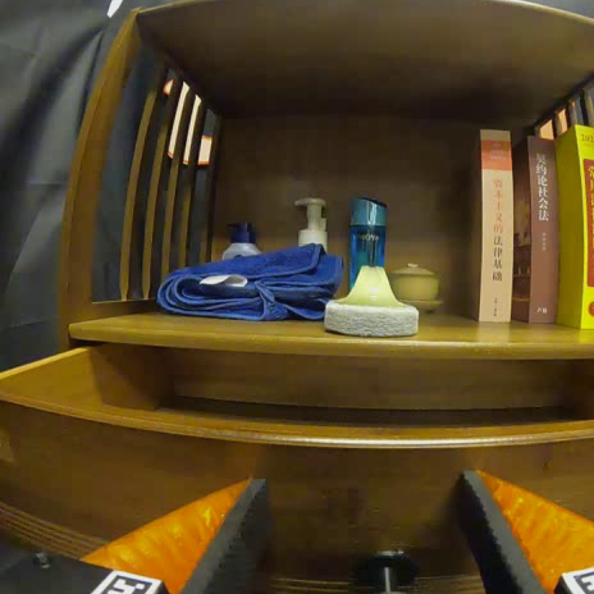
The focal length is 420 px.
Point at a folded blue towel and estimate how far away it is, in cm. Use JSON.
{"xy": [255, 284], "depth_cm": 41.1}
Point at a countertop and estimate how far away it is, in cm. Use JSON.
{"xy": [553, 341], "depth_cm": 33.2}
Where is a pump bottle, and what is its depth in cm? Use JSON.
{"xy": [311, 223], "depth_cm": 64.3}
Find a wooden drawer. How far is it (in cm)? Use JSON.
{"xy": [361, 471], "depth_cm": 15.2}
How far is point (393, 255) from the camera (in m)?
0.679
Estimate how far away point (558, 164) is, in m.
0.485
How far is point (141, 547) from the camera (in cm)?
9.0
